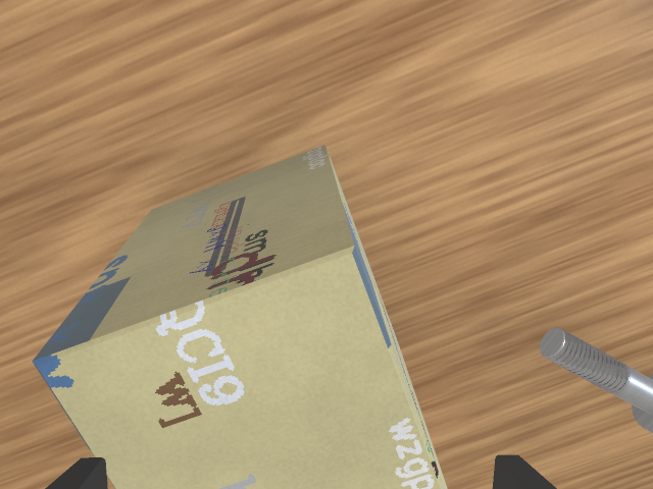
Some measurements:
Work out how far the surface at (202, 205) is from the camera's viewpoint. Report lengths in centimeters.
16.4 centimeters
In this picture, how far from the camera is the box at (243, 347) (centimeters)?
10.0 centimeters
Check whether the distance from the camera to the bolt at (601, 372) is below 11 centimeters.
Nope
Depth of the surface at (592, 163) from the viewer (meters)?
0.188 meters
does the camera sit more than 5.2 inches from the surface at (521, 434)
Yep
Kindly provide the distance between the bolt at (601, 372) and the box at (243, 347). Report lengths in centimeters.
14.9 centimeters
